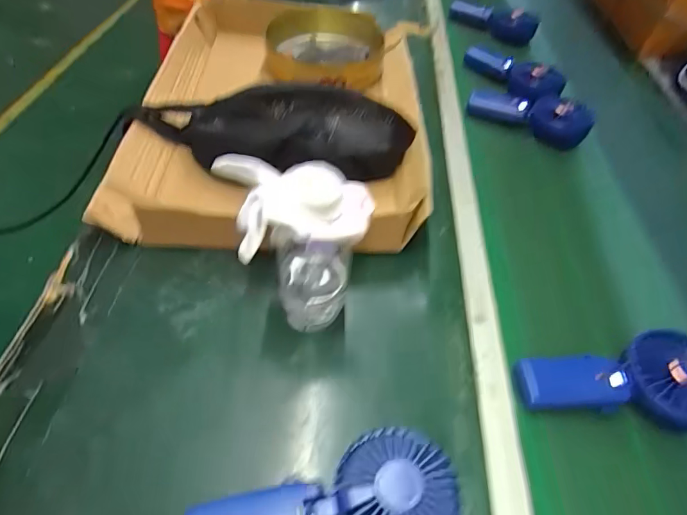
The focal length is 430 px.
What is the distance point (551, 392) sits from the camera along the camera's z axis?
15.11 inches

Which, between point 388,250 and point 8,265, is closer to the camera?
point 388,250

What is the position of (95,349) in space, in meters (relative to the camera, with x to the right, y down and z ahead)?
(-0.216, 0.080, 0.380)

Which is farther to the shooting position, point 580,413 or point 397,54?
point 397,54

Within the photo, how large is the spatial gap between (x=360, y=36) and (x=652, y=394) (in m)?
0.66

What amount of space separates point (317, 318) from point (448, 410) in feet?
0.46

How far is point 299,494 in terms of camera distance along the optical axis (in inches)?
11.64

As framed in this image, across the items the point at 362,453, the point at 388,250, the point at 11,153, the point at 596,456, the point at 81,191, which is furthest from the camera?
the point at 11,153

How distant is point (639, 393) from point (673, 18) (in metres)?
0.83

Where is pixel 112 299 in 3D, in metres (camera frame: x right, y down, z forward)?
(-0.217, 0.040, 0.411)

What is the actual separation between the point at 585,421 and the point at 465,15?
79.0 centimetres

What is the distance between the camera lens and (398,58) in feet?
2.60

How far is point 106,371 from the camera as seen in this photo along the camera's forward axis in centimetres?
36.6

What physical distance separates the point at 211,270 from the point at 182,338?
77mm

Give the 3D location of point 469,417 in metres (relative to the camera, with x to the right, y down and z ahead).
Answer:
(0.106, 0.135, 0.365)

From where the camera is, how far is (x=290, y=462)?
12.87 inches

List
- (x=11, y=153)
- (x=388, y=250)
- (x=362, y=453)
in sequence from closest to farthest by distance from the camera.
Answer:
(x=362, y=453)
(x=388, y=250)
(x=11, y=153)

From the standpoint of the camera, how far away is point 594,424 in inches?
14.57

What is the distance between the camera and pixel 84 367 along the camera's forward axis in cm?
37.0

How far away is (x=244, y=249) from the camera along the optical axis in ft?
1.23

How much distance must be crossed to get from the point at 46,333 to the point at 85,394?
0.08m

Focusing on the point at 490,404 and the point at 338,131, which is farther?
the point at 338,131

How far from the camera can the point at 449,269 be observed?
451 mm
